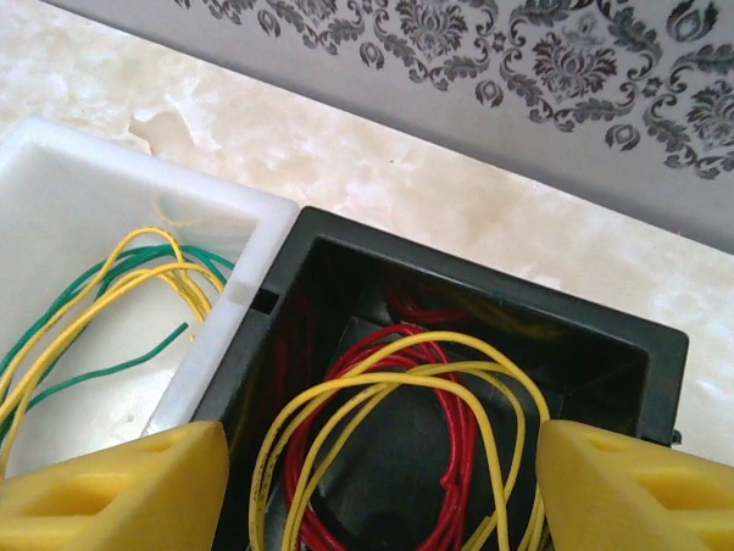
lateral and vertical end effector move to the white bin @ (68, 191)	12.2 centimeters to the left, then 1.7 centimeters up
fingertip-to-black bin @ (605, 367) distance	9.0 centimeters
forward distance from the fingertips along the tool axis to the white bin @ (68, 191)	11.2 centimeters
